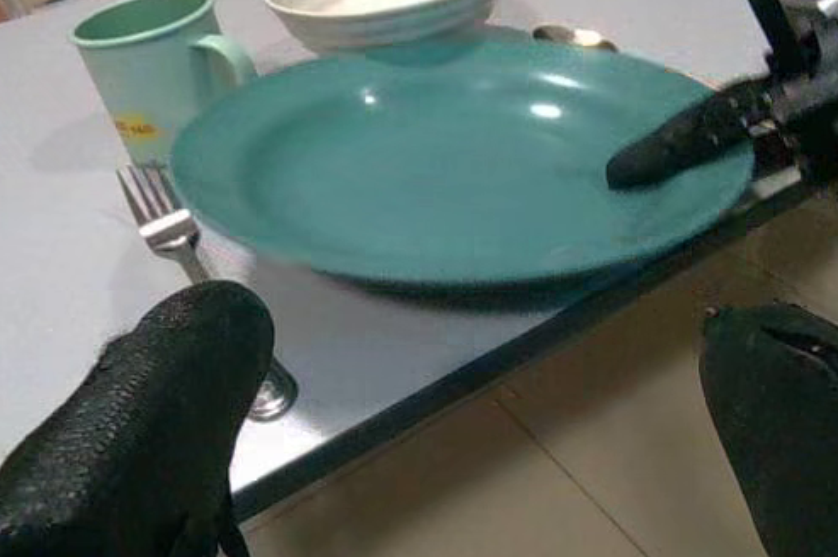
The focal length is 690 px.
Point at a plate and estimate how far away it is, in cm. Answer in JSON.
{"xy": [417, 162], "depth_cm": 34.6}
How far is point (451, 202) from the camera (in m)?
0.316
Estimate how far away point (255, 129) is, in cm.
34.3
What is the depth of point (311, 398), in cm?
25.3
